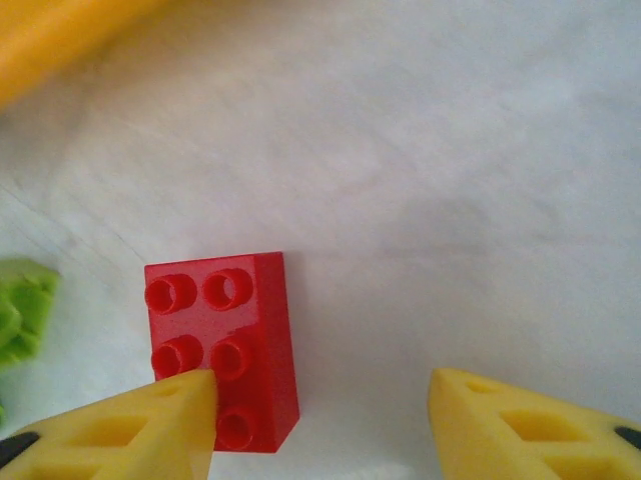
In the image, which direction should the green brick located at [20, 305] be nudged to increase its distance from the red brick located at [220, 345], left or right?

Left.

After rotating the image 180 degrees, does the green brick located at [20, 305] appear to the left of the red brick located at [220, 345]?

No.

